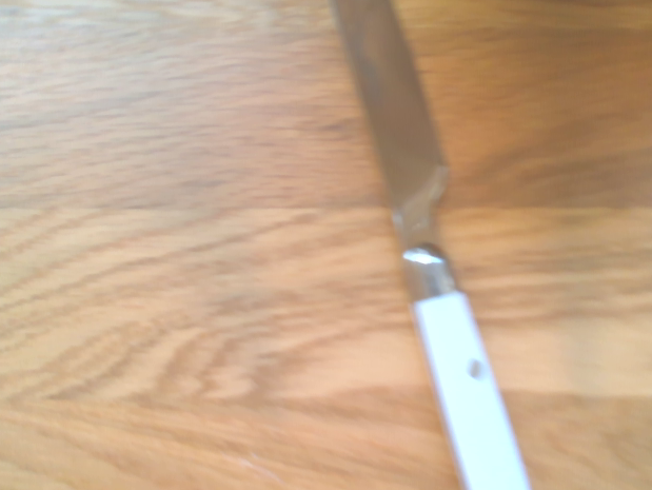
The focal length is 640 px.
(1) Tell me if the point at (238,403) is nearer to the camera than 8 centimetres. (yes/no)
Solution: No.
(2) Quick sanity check: the knife at (425,257) more than 40 centimetres out from the camera? (yes/no)
Solution: No.
(3) How far away does the point at (595,91) sit from the point where this was shot? Round it.
Solution: 18 centimetres.
(4) What's the camera depth reading for the point at (64,409)? Round it.
Solution: 18 centimetres.
